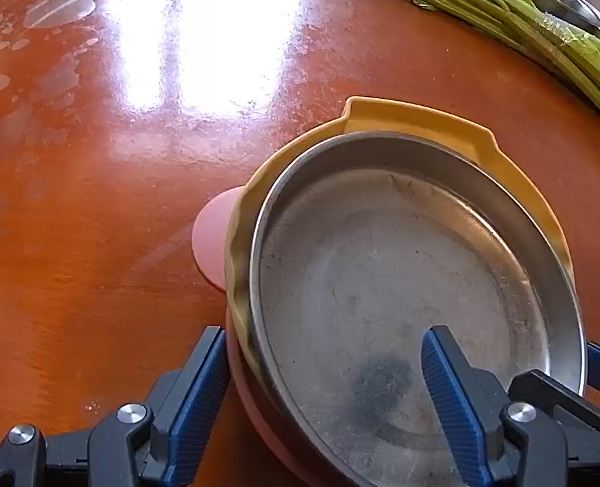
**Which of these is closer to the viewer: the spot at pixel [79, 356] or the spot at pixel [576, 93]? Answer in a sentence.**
The spot at pixel [79, 356] is closer to the camera.

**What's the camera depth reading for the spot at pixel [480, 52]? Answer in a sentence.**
It's 31.5 centimeters away.

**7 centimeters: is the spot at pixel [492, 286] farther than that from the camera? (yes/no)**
yes

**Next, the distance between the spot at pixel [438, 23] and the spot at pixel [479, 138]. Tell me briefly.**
About 23.9 centimeters, straight-line.

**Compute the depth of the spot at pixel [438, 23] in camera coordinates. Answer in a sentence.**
That's 32.5 centimeters.

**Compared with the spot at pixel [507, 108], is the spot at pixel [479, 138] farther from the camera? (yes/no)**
no

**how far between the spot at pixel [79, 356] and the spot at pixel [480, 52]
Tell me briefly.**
~38.1 centimeters

